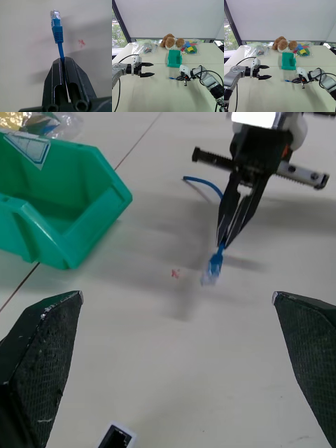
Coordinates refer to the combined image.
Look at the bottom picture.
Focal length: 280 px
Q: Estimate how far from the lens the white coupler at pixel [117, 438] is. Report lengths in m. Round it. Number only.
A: 0.15
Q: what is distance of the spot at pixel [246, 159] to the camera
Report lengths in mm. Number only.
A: 238
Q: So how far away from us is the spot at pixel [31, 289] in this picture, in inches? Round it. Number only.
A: 9
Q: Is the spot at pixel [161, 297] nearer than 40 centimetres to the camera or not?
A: yep
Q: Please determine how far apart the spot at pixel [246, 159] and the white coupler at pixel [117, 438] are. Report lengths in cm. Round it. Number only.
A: 23
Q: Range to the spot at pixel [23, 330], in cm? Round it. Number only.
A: 6
